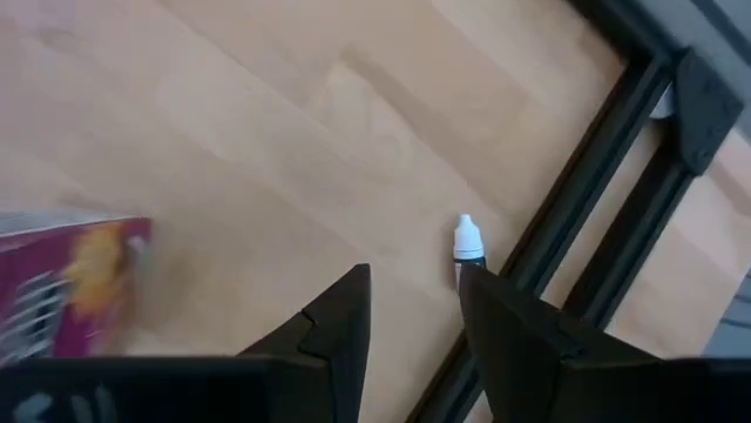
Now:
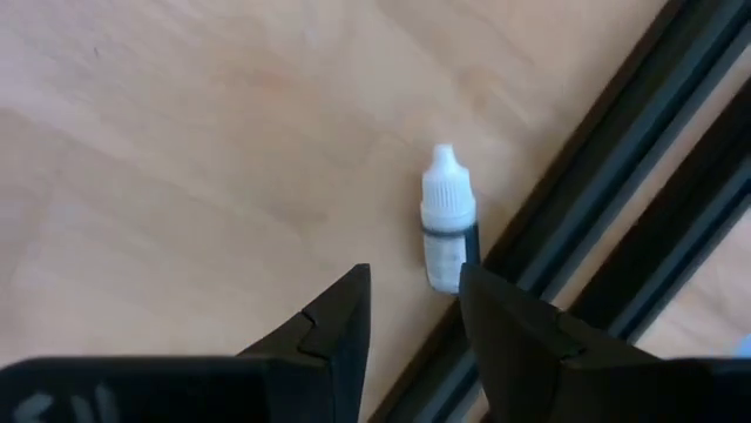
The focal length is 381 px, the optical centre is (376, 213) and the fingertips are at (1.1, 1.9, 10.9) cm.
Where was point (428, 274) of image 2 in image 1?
[458, 291]
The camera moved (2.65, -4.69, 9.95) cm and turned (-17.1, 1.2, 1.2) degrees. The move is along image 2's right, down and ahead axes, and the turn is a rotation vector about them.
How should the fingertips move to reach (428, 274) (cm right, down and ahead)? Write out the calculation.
Match in image 1: (458, 291)
Lens distortion: small
With the camera's turn undone = (458, 291) rotated by (17.1, -1.2, -1.2) degrees = (449, 174)
Parallax in y = 174 - 274 = -100 px
Pixels from centre = 174 - 213 = -39 px
Depth = (focal length * move down - pixels from centre * move ahead) / parallax = (381 * (-4.69) - (-39) * 9.95) / (-100) = (-1786.89 - (-388.05)) / (-100) = -1398.84 / (-100) = 14.0 cm
Right of the camera = (x - centre x) * depth / focal length = (428 - 376) * 14.0 / 381 = 1.9 cm
Down from the camera = (y - centre y) * depth / focal length = (274 - 213) * 14.0 / 381 = 2.2 cm
Offset = (right, down, depth) - fingertips = (1.9, 2.2, 14.0) - (1.1, 1.9, 10.9) = (0.8, 0.3, 3.1) cm
Is that point where the fingertips would close? no
